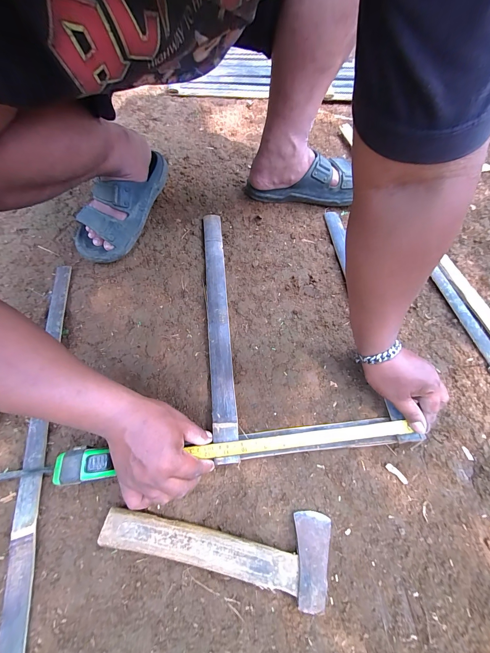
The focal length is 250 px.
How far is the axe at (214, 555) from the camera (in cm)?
30.2
